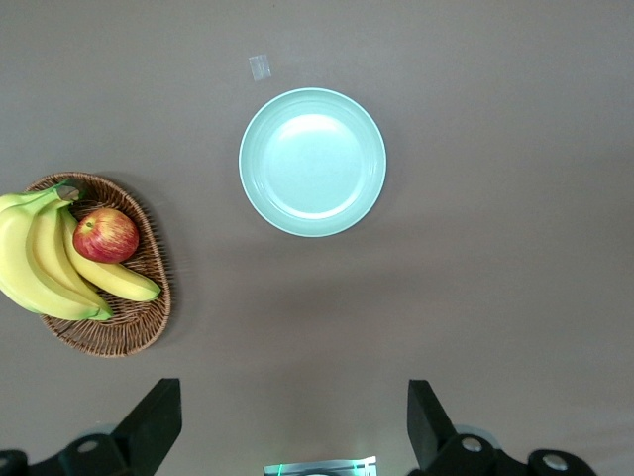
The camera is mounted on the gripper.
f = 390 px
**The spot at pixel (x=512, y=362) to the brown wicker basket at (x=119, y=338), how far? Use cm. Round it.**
62

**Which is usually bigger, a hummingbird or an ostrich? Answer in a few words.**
An ostrich

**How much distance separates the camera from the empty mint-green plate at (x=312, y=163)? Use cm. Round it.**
53

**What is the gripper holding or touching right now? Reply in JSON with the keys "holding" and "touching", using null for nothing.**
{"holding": null, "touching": null}

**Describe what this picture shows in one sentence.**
Seen from above, a grey surface holds an empty mint-green plate and a wicker basket with bananas and a red apple, with two black gripper fingers at the bottom edge.

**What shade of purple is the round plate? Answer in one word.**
Mint-green

